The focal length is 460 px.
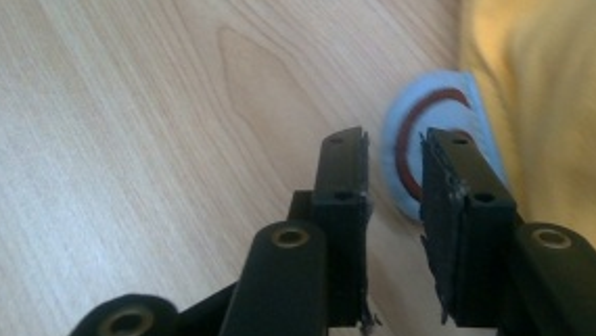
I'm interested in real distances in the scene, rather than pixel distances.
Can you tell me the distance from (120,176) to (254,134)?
0.04m

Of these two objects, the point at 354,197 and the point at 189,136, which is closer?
the point at 354,197

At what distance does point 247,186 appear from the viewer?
14.1 cm

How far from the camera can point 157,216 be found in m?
0.14

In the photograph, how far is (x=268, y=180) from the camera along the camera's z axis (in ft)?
0.47

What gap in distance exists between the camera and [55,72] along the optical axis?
15.6 centimetres

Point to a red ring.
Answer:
(415, 149)

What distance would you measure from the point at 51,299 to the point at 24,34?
9.0cm

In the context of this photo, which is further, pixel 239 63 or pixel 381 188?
pixel 239 63

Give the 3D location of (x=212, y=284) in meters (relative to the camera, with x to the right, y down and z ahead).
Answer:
(-0.023, 0.032, 0.132)

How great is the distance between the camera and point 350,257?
0.257 feet

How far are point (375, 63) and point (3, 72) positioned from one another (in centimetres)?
12.2

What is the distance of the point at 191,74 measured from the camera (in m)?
0.16

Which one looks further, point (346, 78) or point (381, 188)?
point (346, 78)

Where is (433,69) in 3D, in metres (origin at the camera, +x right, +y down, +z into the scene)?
(0.048, -0.035, 0.154)

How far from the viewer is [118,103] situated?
0.15m

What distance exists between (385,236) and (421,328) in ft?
0.09

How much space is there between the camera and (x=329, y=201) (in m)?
0.08
